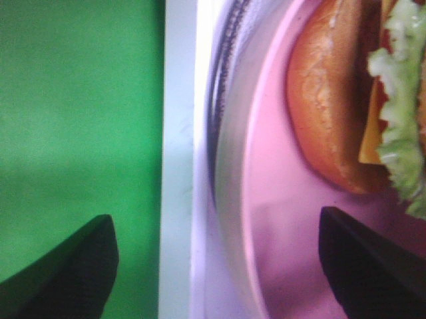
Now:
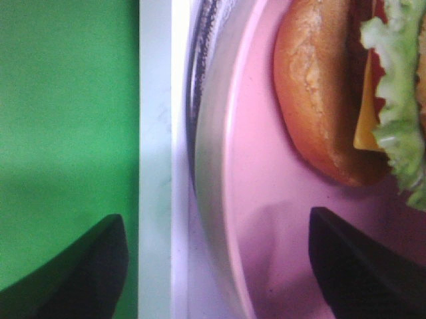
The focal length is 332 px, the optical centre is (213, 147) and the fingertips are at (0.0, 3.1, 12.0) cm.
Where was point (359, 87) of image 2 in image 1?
[366, 108]
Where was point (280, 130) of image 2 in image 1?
[292, 142]
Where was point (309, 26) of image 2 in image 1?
[321, 50]
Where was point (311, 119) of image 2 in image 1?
[321, 134]
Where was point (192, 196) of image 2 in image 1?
[211, 204]
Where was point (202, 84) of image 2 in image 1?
[224, 101]
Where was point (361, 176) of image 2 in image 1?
[366, 185]
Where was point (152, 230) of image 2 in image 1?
[173, 231]
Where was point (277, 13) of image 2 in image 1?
[293, 34]
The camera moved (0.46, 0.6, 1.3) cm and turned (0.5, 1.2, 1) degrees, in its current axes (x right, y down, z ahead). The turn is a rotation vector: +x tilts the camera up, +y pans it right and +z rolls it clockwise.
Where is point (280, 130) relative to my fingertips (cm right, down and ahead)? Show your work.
In image 1: (292, 142)
Lens distortion: small
With the camera's turn undone = (292, 142) rotated by (-0.5, -1.2, -1) degrees = (285, 144)
Parallax in y = 144 - 130 = 14 px
Pixels from centre = 144 - 147 = -3 px
Depth = (focal length * move down - pixels from centre * move ahead) / parallax = (332 * 0.6 - (-3) * 1.3) / 14 = (199.2 - (-3.9)) / 14 = 203.1 / 14 = 14.5 cm
Right of the camera = (x - centre x) * depth / focal length = (280 - 213) * 14.5 / 332 = 2.9 cm
Down from the camera = (y - centre y) * depth / focal length = (130 - 147) * 14.5 / 332 = -0.7 cm
From the fingertips = (right, down, depth) - fingertips = (2.9, -0.7, 14.5) - (0.0, 3.1, 12.0) = (2.9, -3.8, 2.5) cm
Would the fingertips close on that exact spot? no
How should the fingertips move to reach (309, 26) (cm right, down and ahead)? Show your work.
In image 1: (321, 50)
Lens distortion: small
With the camera's turn undone = (321, 50) rotated by (-0.5, -1.2, -1) degrees = (311, 52)
Parallax in y = 52 - 26 = 26 px
Pixels from centre = 52 - 147 = -95 px
Depth = (focal length * move down - pixels from centre * move ahead) / parallax = (332 * 0.6 - (-95) * 1.3) / 26 = (199.2 - (-123.5)) / 26 = 322.7 / 26 = 12.4 cm
Right of the camera = (x - centre x) * depth / focal length = (309 - 213) * 12.4 / 332 = 3.6 cm
Down from the camera = (y - centre y) * depth / focal length = (26 - 147) * 12.4 / 332 = -4.5 cm
From the fingertips = (right, down, depth) - fingertips = (3.6, -4.5, 12.4) - (0.0, 3.1, 12.0) = (3.6, -7.6, 0.4) cm
Would the fingertips close on that exact spot? no
